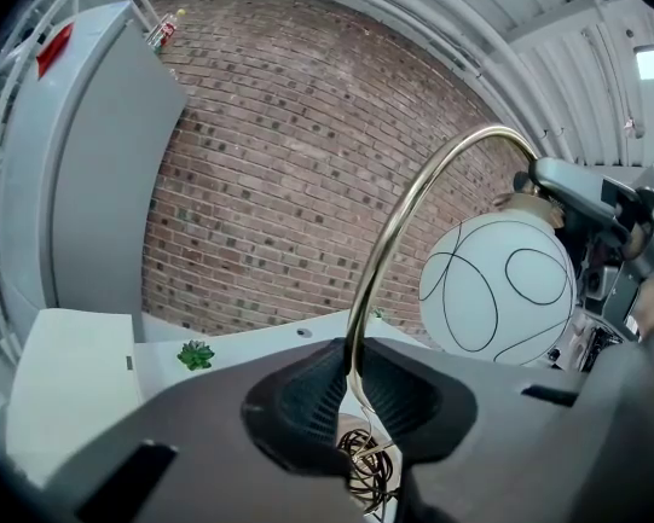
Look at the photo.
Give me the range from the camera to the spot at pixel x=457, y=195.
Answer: 1.002m
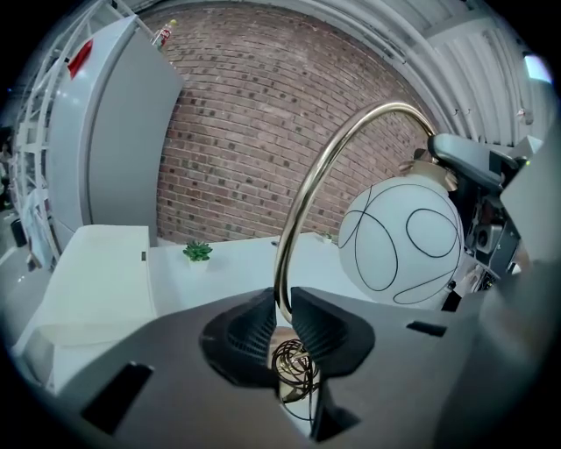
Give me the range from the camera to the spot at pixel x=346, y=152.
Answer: 0.848m
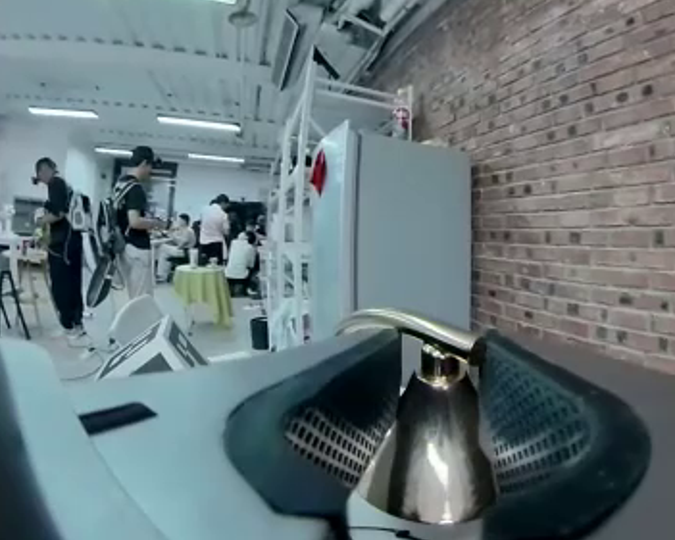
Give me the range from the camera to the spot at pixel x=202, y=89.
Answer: 3.603m
